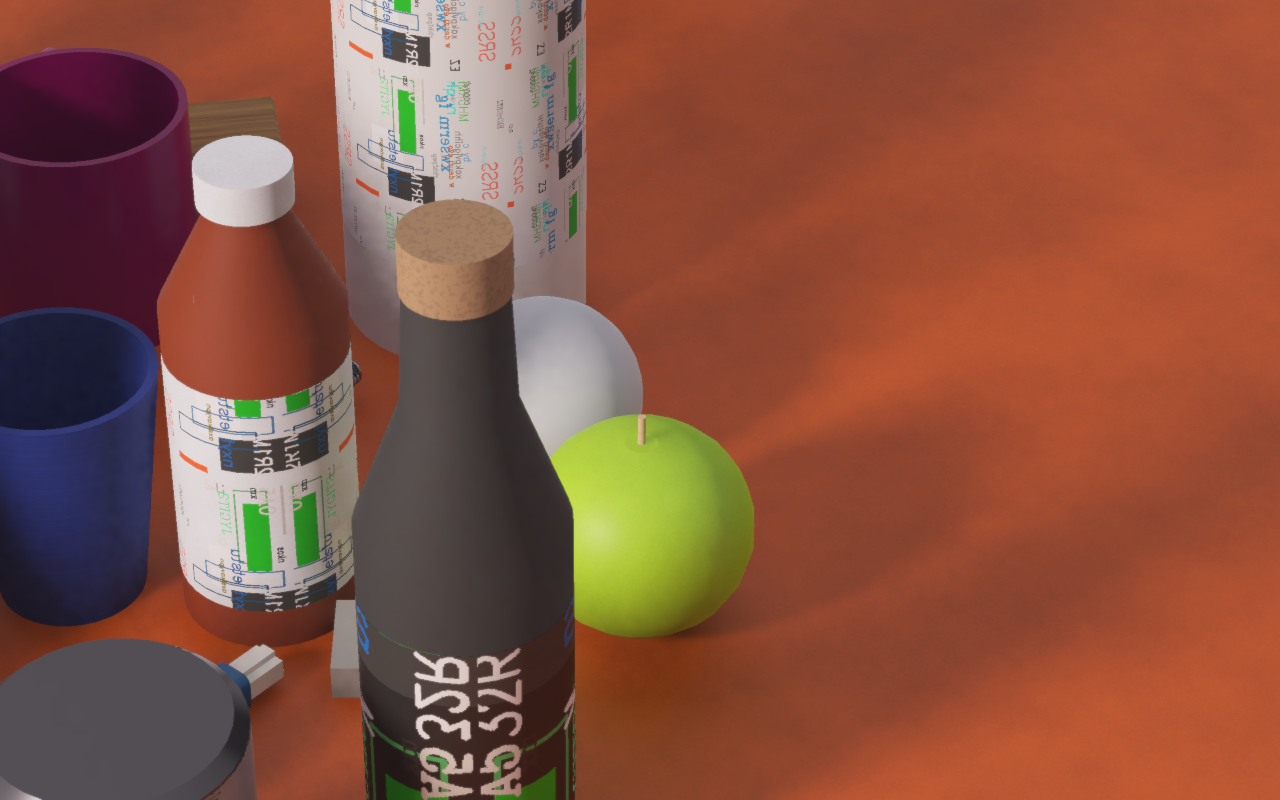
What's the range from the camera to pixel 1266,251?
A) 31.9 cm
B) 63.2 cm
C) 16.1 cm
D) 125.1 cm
D)
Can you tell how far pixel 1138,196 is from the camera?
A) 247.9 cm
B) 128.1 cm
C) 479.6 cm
B)
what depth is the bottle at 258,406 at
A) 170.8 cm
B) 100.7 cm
B)
